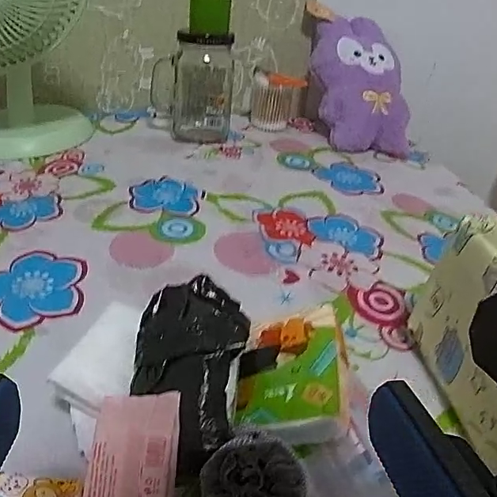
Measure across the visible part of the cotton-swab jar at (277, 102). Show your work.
Real size ≈ 7.0 cm
Endpoints: (251, 98), (300, 106)
Size in pixels = sqrt((300 - 251)^2 + (106 - 98)^2) = 50 px
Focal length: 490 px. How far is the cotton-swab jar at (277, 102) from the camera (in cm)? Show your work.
Distance from the camera = focal length * real size / size in pixels = 490 * 7.0 / 50 = 68.6 cm
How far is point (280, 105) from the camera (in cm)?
66.0
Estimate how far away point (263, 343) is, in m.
0.256
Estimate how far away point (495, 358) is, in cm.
9.6
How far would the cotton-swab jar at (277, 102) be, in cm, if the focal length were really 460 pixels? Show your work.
Distance from the camera = focal length * real size / size in pixels = 460 * 7.0 / 50 = 64.4 cm
